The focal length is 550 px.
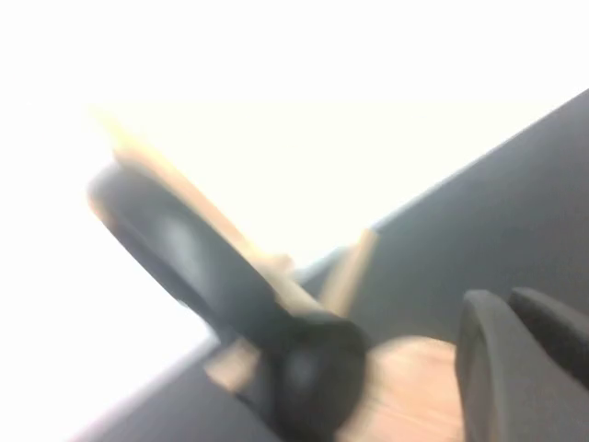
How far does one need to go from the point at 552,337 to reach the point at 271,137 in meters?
0.58

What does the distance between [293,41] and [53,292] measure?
0.41 m

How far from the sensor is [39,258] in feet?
2.15

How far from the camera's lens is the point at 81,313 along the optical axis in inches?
27.32

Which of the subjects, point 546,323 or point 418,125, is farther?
point 418,125

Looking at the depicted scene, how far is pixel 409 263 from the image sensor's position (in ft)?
1.99

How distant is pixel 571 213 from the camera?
19.50 inches

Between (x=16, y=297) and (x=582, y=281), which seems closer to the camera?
(x=582, y=281)

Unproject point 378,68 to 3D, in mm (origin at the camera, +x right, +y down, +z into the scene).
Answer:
(106, -183, 644)

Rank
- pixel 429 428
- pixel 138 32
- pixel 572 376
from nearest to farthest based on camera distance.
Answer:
pixel 572 376 < pixel 429 428 < pixel 138 32

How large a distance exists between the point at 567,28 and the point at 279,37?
0.35m

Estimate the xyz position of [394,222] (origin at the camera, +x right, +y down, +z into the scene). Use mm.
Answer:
(133, -6, 692)

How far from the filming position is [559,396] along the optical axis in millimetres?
75

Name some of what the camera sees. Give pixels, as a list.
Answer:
- headphones (307, 372)

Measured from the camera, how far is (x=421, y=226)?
0.64 m

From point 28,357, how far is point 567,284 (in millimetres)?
617

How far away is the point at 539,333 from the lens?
94 millimetres

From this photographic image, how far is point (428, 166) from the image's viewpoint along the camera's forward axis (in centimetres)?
70.7
